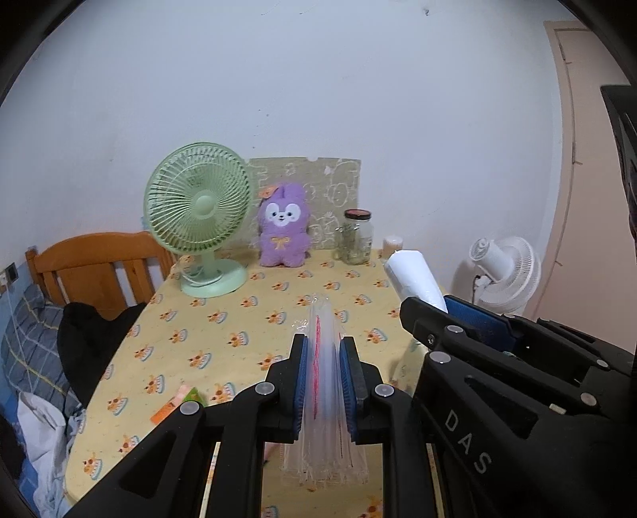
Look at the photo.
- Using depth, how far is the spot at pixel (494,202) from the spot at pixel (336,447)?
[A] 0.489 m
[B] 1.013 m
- B
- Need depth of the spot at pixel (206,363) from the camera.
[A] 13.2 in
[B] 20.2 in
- A
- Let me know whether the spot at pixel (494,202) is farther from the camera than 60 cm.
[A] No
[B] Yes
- B
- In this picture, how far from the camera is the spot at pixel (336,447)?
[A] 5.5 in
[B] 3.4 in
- B
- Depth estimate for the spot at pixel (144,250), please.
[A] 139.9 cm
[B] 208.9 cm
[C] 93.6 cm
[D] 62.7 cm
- D
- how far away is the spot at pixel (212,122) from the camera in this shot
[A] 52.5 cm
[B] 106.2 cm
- A
